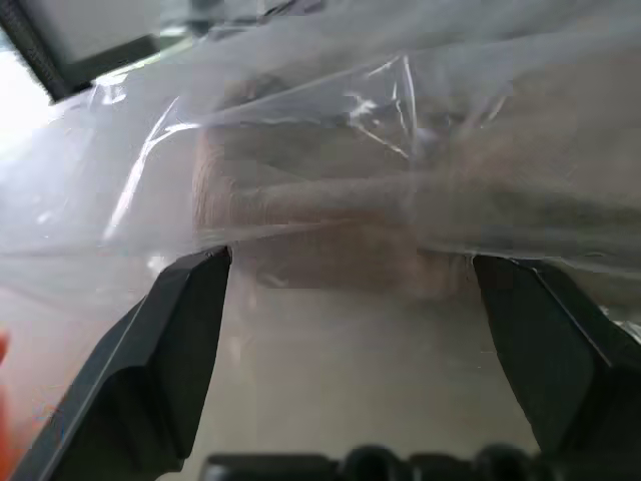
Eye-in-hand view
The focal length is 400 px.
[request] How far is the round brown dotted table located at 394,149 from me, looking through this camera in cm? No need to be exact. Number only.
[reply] no round brown dotted table in view
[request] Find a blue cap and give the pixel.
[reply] blue cap not found
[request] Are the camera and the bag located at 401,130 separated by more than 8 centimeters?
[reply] yep
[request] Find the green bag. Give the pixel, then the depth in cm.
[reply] green bag not visible
